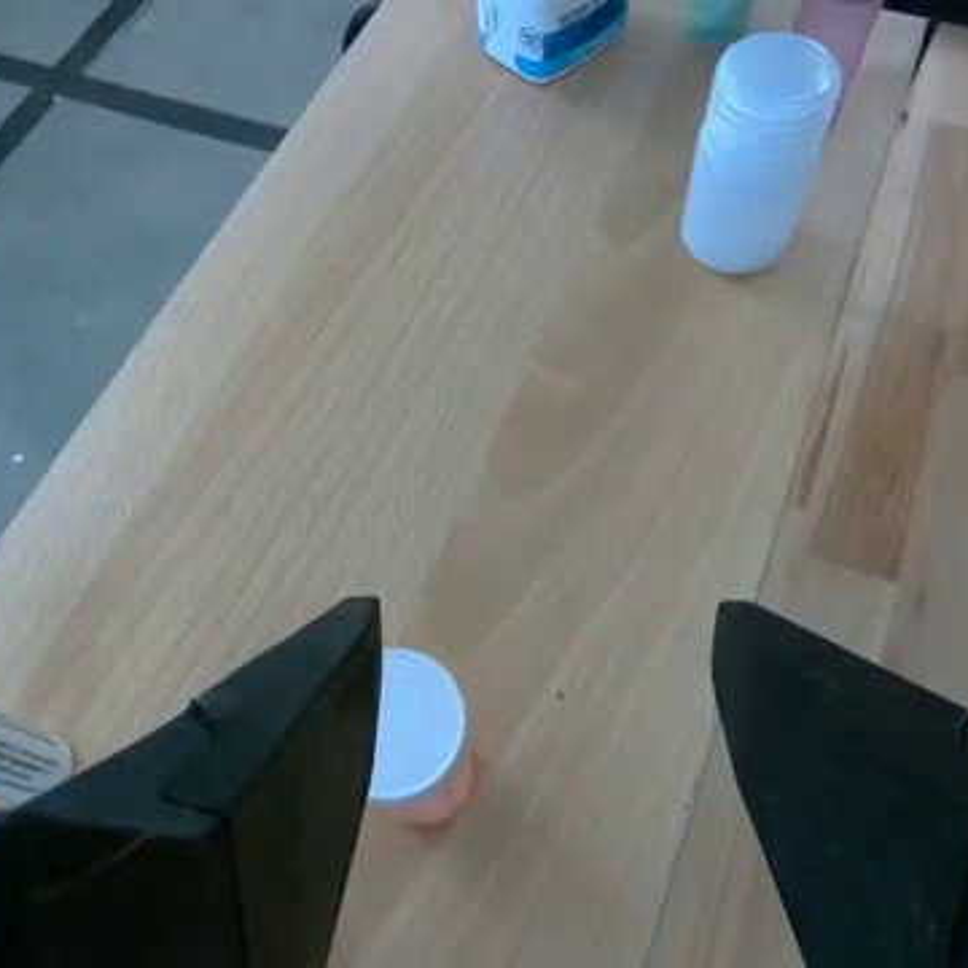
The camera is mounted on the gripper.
**Question:** Pushing the white bottle seen at (781, 76) over toward the white cap seen at (420, 708): left or right, camera view?
**Answer:** left

**Question:** If the white bottle seen at (781, 76) and the white cap seen at (420, 708) were lined up directly in front of the lens without changing how far each is from it, which would stay fully visible, the white bottle seen at (781, 76) or the white cap seen at (420, 708)?
**Answer:** the white cap

**Question:** Imagine a barrier running down the left edge of the frame. Which would be nearer to it sideways, the white bottle seen at (781, 76) or the white cap seen at (420, 708)?
**Answer:** the white cap

**Question:** If the gripper traveled in a straight line from the camera to each object, which trip would be shorter, the white bottle seen at (781, 76) or the white cap seen at (420, 708)?
**Answer:** the white cap

